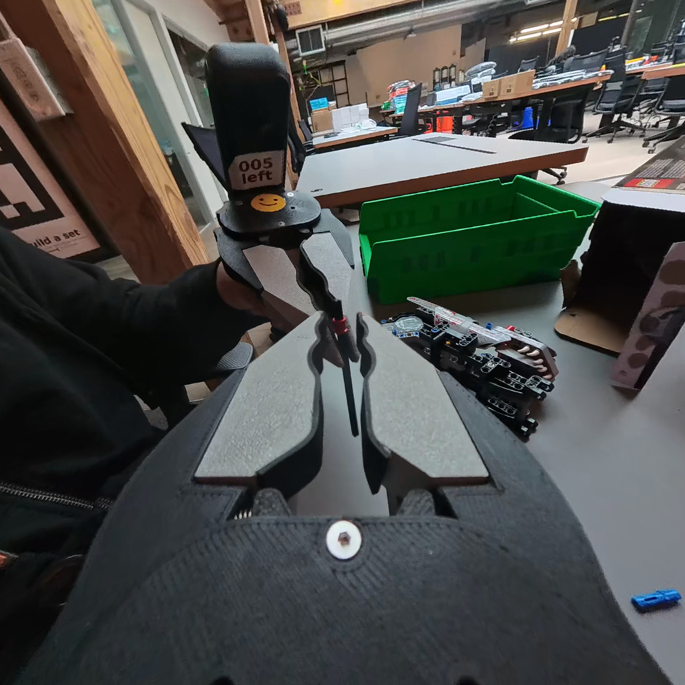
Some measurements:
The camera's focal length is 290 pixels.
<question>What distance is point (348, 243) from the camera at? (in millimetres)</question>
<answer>Approximately 200 mm.</answer>
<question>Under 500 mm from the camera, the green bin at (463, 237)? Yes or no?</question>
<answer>Yes.</answer>
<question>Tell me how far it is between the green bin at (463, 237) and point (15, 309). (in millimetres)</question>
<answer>Approximately 473 mm.</answer>
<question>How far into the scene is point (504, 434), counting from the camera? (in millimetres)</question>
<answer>Approximately 74 mm.</answer>
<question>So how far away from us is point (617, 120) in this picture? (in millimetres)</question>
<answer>Approximately 3912 mm.</answer>
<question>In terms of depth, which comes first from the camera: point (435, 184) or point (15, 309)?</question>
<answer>Point (15, 309).</answer>
